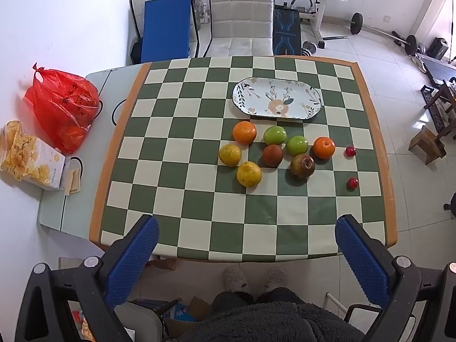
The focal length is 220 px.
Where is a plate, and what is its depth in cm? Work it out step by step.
Pixel: (277, 97)
Edge pixels: (230, 94), (323, 103)
Size in the image = sqrt((323 - 230)^2 + (103 - 94)^2) = 93 px
Real size: about 29.1 cm
Depth = focal length * real size / size in the image = 220 * 29.1 / 93 = 68.8 cm
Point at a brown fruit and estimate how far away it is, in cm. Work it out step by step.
Pixel: (302, 165)
Edge pixels: (289, 166), (314, 166)
Size in the image = 314 - 289 = 25 px
Real size: about 6.3 cm
Depth = focal length * real size / size in the image = 220 * 6.3 / 25 = 55.4 cm
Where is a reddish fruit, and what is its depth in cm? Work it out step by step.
Pixel: (272, 155)
Edge pixels: (264, 164), (281, 147)
Size in the image = sqrt((281 - 264)^2 + (164 - 147)^2) = 24 px
Real size: about 5.9 cm
Depth = focal length * real size / size in the image = 220 * 5.9 / 24 = 54.1 cm
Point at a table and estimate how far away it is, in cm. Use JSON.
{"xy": [381, 160], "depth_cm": 57.5}
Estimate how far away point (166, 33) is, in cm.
106.1
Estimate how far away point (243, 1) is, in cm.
106.4
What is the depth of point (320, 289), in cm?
99.9
